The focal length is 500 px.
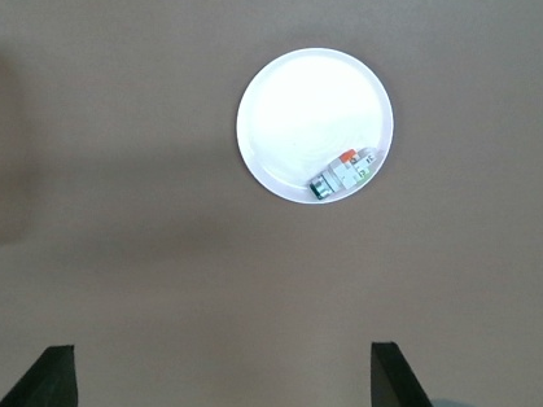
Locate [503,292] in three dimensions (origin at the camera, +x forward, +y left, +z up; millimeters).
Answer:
(662, -299, -114)

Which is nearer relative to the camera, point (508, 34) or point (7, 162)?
point (508, 34)

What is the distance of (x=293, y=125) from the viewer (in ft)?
1.973

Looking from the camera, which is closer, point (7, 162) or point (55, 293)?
point (7, 162)

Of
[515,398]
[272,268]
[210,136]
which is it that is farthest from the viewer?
[515,398]

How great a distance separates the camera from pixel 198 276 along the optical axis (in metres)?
0.657

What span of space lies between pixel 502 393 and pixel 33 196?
0.674 m

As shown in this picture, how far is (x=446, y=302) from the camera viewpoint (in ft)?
2.184

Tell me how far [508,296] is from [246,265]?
1.119 ft

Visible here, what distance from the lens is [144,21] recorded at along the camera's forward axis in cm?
57.2

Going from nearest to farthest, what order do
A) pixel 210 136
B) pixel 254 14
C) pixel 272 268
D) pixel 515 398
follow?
pixel 254 14, pixel 210 136, pixel 272 268, pixel 515 398

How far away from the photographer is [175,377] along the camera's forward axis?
2.284ft

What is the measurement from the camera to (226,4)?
1.860 feet

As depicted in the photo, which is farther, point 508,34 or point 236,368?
point 236,368

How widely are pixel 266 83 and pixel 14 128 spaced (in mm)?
317

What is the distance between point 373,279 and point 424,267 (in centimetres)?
6.6

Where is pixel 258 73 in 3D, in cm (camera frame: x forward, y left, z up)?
(57.4, 1.5, 15.1)

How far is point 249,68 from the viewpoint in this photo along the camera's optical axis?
586 mm

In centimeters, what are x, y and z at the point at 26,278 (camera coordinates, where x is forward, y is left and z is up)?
(65.8, 32.4, -9.8)

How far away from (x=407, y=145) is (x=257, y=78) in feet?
0.655

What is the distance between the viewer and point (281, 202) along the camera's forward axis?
630 mm

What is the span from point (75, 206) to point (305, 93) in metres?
0.322

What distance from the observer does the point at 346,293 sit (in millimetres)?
662
